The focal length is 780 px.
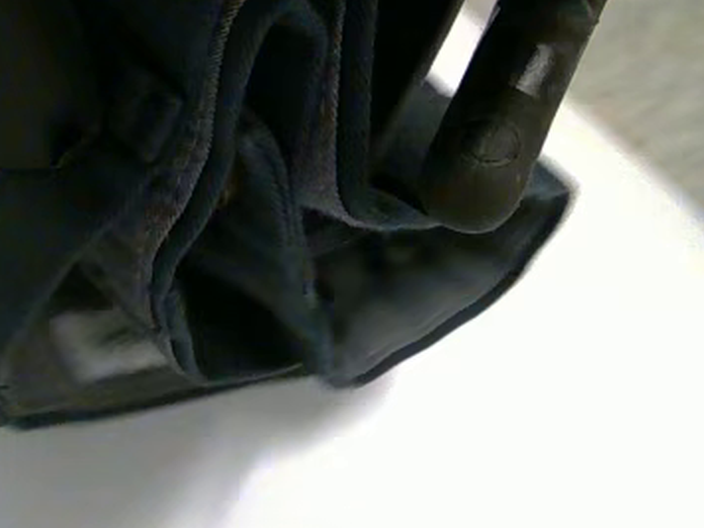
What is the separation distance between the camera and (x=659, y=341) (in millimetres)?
432

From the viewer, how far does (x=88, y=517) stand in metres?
0.15

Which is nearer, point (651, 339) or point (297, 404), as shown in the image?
point (297, 404)

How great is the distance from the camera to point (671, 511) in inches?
12.57

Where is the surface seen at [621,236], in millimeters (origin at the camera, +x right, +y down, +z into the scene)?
(166, -18, 516)

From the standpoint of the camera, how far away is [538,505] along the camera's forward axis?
0.857ft

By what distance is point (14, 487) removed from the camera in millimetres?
148

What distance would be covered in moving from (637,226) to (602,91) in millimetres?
191

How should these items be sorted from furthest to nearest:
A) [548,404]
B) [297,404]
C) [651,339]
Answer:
[651,339], [548,404], [297,404]

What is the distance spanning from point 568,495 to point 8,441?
19.1cm

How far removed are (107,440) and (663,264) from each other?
1.480 feet

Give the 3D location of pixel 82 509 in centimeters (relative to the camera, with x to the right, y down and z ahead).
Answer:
(-5.5, 5.0, 15.5)

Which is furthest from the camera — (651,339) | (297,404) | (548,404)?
(651,339)

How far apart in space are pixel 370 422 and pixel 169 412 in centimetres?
6.7

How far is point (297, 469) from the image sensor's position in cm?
20.0

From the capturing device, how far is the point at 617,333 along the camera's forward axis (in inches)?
15.67

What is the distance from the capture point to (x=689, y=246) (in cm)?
61.8

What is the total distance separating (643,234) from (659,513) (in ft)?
0.93

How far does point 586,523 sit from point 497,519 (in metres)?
0.05

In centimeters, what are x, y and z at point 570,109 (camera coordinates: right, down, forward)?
(18.2, -13.1, 68.3)

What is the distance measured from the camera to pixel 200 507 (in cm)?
17.5

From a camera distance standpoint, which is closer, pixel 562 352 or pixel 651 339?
pixel 562 352
